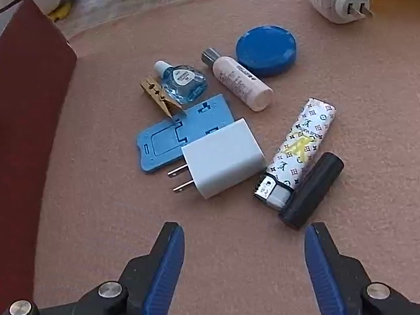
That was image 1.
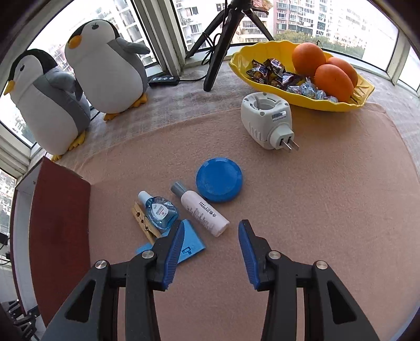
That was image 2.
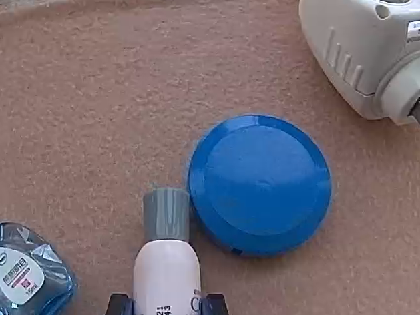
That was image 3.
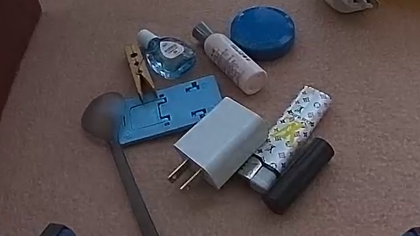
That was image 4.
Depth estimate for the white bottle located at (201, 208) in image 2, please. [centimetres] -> The white bottle located at (201, 208) in image 2 sits about 15.5 centimetres away.
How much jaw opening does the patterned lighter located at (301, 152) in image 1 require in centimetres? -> Approximately 2.3 centimetres.
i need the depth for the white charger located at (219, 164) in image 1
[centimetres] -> I'd estimate 19.5 centimetres.
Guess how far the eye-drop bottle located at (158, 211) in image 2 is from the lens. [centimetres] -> It's about 16.3 centimetres away.
